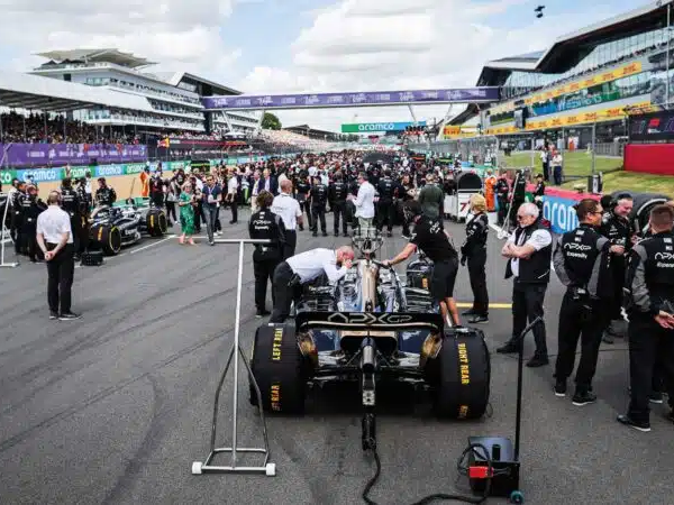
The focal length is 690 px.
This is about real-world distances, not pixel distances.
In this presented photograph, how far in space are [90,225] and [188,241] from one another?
2958 millimetres

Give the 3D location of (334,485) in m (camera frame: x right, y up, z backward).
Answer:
(-0.02, -1.61, -4.79)

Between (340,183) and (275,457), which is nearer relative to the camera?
(275,457)

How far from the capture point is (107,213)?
17.4m

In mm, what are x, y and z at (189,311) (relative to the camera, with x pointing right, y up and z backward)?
(-2196, -876, -10225)

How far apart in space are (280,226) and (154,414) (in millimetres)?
4590

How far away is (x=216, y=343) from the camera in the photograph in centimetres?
845

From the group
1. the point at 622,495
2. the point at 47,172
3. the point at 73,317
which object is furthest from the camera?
the point at 47,172

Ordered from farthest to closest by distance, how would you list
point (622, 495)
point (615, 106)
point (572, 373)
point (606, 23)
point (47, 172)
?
point (606, 23)
point (615, 106)
point (47, 172)
point (572, 373)
point (622, 495)

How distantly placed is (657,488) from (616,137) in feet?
96.1

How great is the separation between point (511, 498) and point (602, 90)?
5203 centimetres

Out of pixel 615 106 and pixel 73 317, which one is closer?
pixel 73 317

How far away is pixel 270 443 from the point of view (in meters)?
5.53

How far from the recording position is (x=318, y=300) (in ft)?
24.8

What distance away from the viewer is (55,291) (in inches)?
387

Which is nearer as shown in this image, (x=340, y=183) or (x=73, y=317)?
(x=73, y=317)

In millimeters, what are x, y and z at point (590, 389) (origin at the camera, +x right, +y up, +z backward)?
(2347, -1278, -6588)

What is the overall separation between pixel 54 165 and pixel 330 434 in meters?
27.3

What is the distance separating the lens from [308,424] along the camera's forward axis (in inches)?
234

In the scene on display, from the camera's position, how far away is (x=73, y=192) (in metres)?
15.1

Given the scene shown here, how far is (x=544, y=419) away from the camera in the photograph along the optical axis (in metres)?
6.12

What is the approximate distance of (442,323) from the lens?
18.1ft

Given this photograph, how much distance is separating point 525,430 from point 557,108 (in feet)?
196
